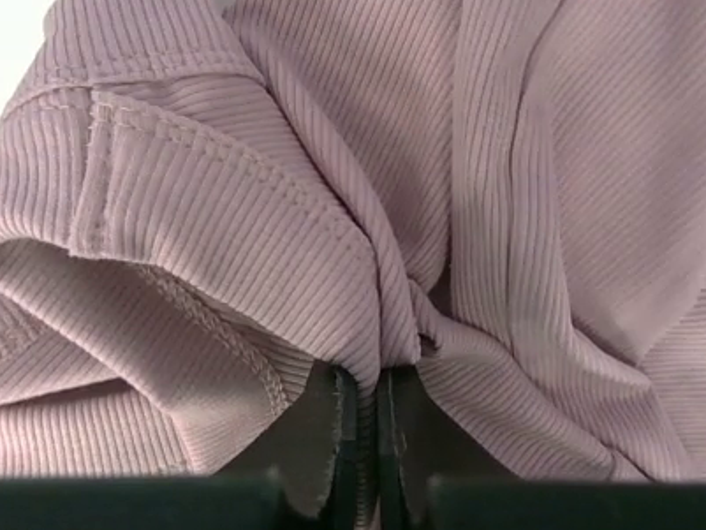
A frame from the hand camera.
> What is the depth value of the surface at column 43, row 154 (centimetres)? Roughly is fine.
The camera is 11 centimetres from the surface at column 43, row 154.
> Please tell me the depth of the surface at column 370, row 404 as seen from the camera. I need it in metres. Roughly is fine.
The camera is 0.11 metres from the surface at column 370, row 404.
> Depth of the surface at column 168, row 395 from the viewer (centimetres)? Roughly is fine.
It's roughly 13 centimetres from the lens.
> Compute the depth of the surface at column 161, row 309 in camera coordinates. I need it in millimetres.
About 127 millimetres from the camera.
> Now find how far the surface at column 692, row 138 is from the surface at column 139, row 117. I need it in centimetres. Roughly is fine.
It's about 10 centimetres.
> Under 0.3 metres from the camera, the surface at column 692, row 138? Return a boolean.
true
